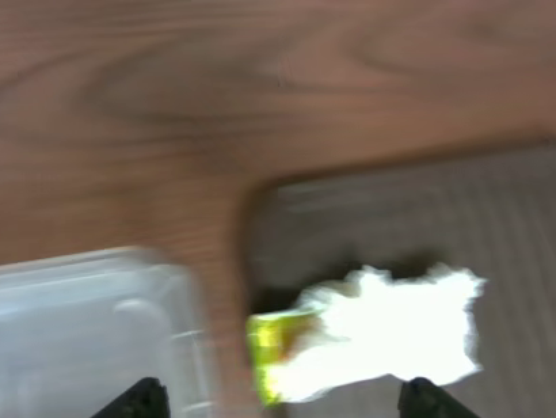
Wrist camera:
Which way is the brown serving tray at pixel (520, 215) from the gripper, left or right?
=> right
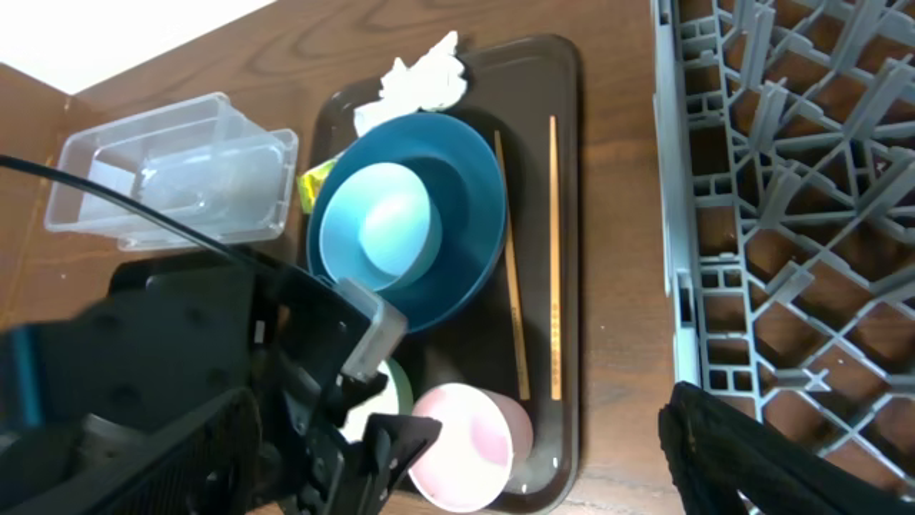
Which way is the black tray at pixel (522, 72) from the gripper, left or right?
=> right
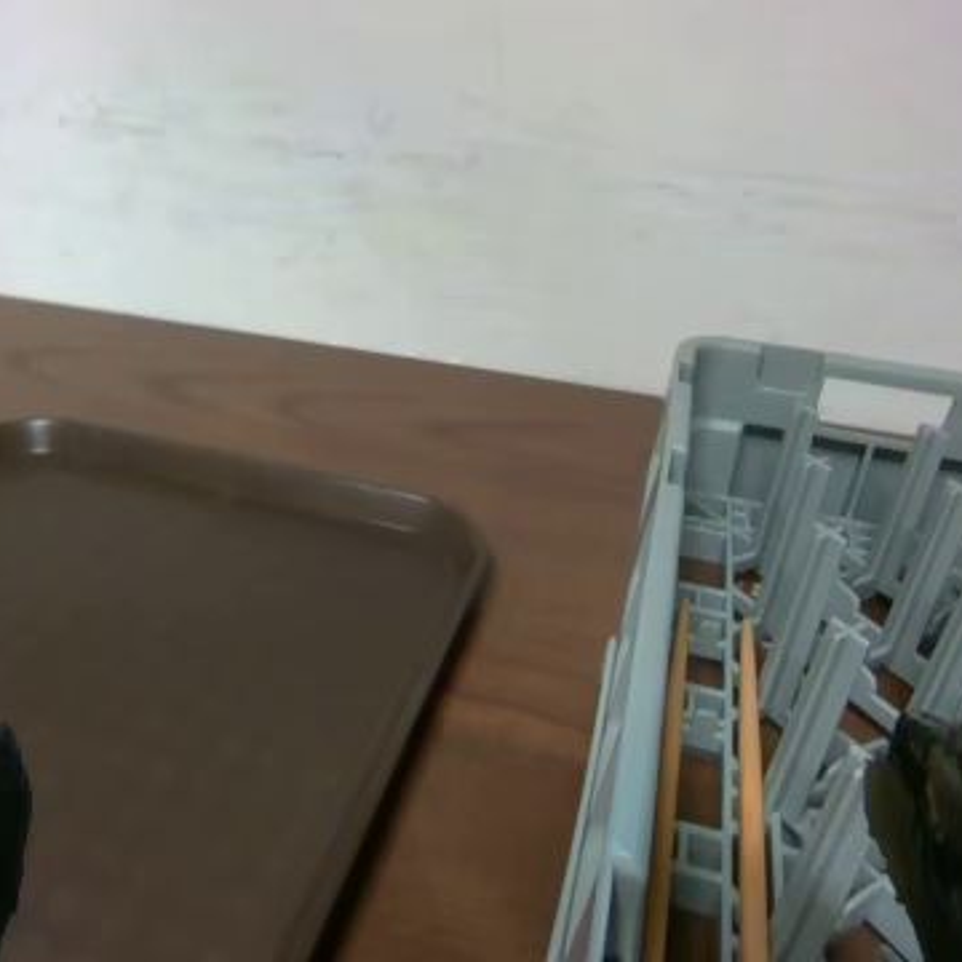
Which way is the brown serving tray at pixel (185, 605) from the gripper, left or right?
=> left
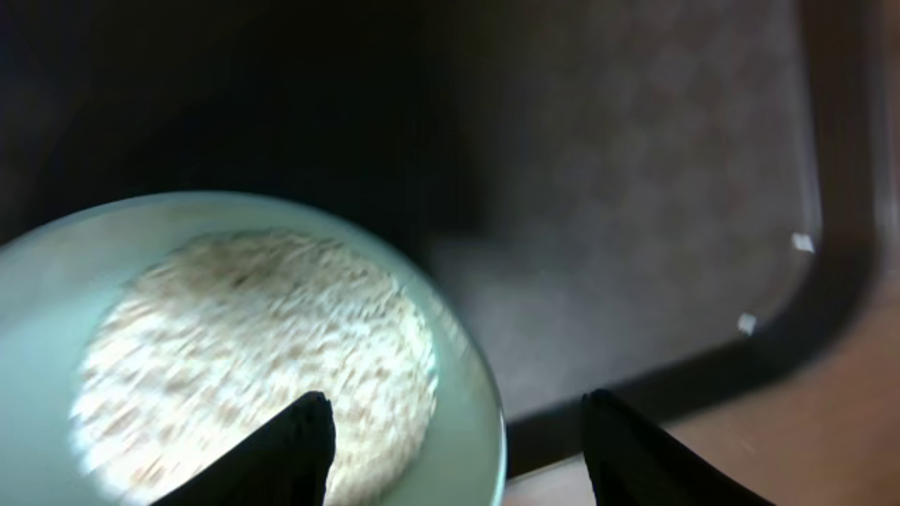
Which way is the black tray at pixel (598, 197) from the gripper, left or right?
=> right
